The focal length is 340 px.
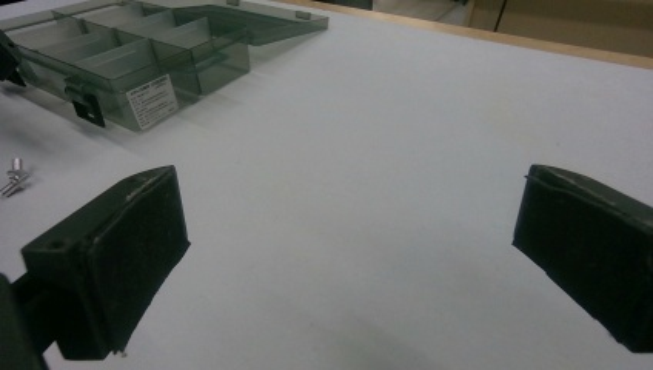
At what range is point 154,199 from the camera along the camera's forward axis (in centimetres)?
7.5

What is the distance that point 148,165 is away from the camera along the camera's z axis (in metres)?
0.216

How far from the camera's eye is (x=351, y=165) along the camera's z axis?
8.49 inches

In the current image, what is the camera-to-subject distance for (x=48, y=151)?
0.226 metres

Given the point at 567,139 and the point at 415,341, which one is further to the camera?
the point at 567,139

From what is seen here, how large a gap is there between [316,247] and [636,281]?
0.410 feet

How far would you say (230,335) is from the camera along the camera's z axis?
0.447 ft

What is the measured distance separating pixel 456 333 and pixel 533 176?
84mm

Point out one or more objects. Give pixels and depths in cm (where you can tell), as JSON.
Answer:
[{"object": "screws", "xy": [14, 176]}, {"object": "box", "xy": [140, 57], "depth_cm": 26.6}]

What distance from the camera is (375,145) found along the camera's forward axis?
9.10 inches

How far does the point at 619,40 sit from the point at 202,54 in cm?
154.7

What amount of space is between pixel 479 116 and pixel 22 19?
1.371ft

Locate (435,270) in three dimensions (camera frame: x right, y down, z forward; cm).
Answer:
(5.2, 4.1, 15.8)

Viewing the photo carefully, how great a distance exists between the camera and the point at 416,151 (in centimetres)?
22.6

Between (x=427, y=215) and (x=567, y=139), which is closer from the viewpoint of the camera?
(x=427, y=215)

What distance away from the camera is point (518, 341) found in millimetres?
133

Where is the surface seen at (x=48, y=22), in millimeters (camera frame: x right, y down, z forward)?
(-266, -155, 319)

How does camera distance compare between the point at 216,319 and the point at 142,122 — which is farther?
the point at 142,122
